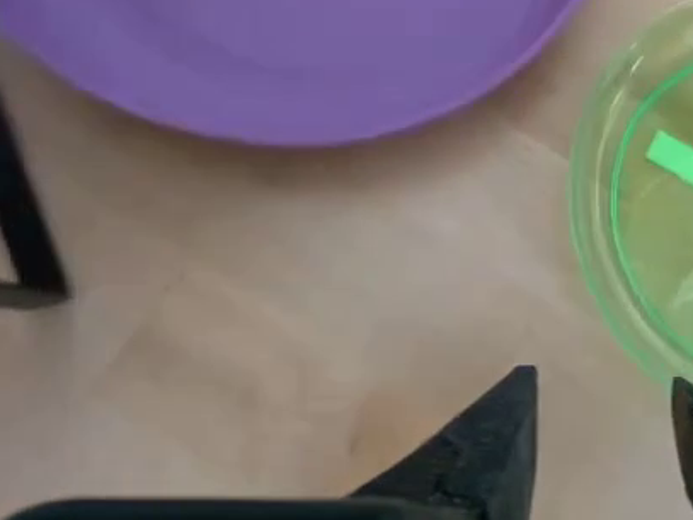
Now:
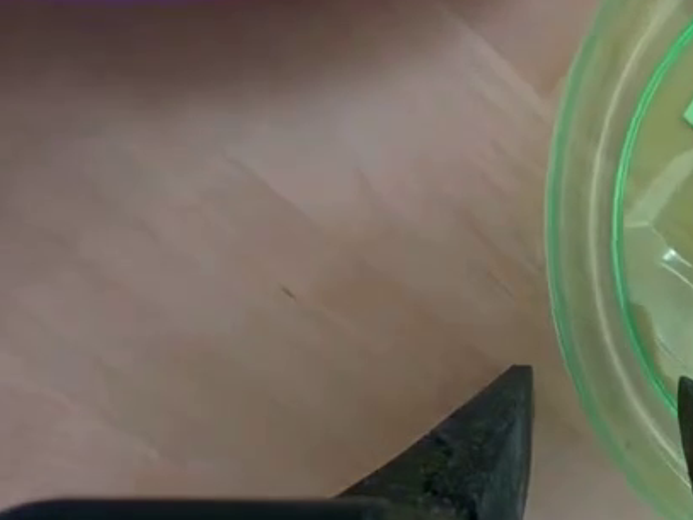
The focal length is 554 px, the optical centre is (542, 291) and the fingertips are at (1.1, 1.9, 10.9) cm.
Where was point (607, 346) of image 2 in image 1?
[620, 292]
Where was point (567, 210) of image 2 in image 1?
[583, 220]
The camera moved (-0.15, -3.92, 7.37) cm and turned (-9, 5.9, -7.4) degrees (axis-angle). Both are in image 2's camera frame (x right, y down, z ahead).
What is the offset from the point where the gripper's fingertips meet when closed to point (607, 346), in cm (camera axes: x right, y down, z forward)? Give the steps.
Same point in image 1: (620, 292)
Lens distortion: small
Corrected for the turn = (620, 292) rotated by (9, -5.9, 7.4) degrees = (568, 211)
Disparity in y = 211 - 346 = -135 px
Pixels from centre = 211 - 291 = -80 px
Depth = (focal length · move down - pixels from centre · move ahead) / disparity = (554 · (-3.92) - (-80) · 7.37) / (-135) = (-2171.68 - (-589.6)) / (-135) = -1582.08 / (-135) = 11.7 cm
Right of the camera = (x - centre x) · depth / focal length = (607 - 542) · 11.7 / 554 = 1.4 cm
Down from the camera = (y - centre y) · depth / focal length = (346 - 291) · 11.7 / 554 = 1.2 cm
Offset = (right, down, depth) - fingertips = (1.4, 1.2, 11.7) - (1.1, 1.9, 10.9) = (0.3, -0.7, 0.8) cm
Between the fingers? maybe
